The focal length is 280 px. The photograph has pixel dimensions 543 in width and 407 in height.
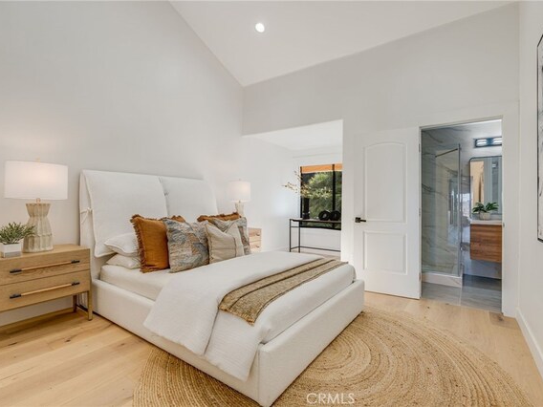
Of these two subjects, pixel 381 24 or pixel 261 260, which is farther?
pixel 381 24

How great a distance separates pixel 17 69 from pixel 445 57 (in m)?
4.16

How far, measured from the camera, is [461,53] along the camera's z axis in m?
3.04

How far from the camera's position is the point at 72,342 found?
7.07 feet

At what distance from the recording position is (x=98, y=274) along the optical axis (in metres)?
2.72

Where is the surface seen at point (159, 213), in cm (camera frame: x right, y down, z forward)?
(-124, 11, 312)

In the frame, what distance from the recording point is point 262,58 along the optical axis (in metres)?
4.13

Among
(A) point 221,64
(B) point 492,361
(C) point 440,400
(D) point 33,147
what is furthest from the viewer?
(A) point 221,64

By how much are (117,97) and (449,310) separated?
13.7ft

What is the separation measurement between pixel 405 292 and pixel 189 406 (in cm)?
269

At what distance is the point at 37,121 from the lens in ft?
8.27

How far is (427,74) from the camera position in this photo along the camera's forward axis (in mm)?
3240

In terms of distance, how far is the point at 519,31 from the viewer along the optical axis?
2.73 meters

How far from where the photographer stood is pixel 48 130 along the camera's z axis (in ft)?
8.49

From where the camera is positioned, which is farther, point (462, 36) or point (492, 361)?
point (462, 36)

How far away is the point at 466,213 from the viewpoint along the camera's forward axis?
429 cm

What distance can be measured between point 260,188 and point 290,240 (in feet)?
5.08

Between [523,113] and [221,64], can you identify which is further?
[221,64]

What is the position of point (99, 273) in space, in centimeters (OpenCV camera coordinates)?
(-166, 68, 273)

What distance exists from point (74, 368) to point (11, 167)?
151 centimetres

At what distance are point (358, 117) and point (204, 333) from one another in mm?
3152

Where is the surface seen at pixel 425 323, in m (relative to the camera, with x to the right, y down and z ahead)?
(1.40, 1.09, 2.60)

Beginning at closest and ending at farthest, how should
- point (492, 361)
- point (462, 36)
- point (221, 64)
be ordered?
point (492, 361)
point (462, 36)
point (221, 64)
